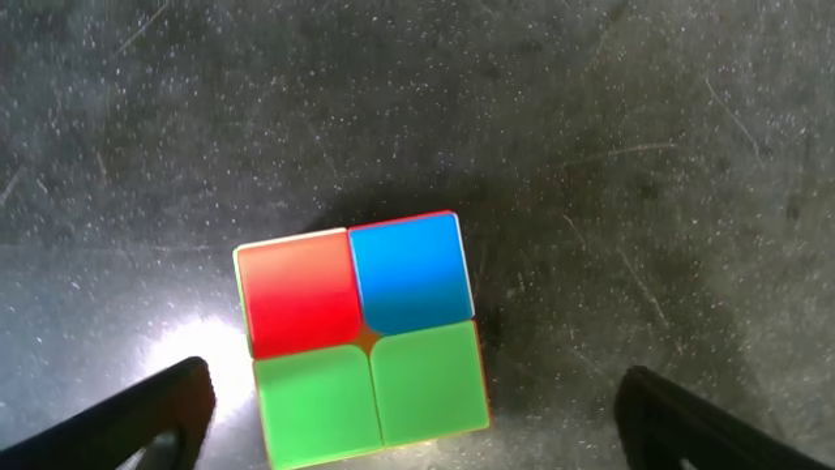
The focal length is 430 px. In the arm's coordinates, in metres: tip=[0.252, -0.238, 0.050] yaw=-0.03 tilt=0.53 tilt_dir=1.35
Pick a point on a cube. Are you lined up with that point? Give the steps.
Cube: pixel (359, 336)
Spot straight below the gripper: (416, 370)
Error right in the image: about -0.013 m
Error up in the image: about 0.008 m
Image right, in the arm's axes = (cos(yaw), sin(yaw)) = (cos(-0.03), sin(-0.03)) = (1.000, -0.030)
Image up, in the arm's axes = (-sin(yaw), cos(yaw)) = (0.030, 1.000)
Move = error right * image right + error up * image up = -0.013 * (1.000, -0.030) + 0.008 * (0.030, 1.000) = (-0.013, 0.008) m
Goal = tip + move = (0.252, -0.238) + (-0.013, 0.008) = (0.239, -0.230) m
Length of the move = sqrt((-0.013)^2 + 0.008^2) = 0.015 m
Lined up (within 0.02 m)? 0.015 < 0.02, so yes
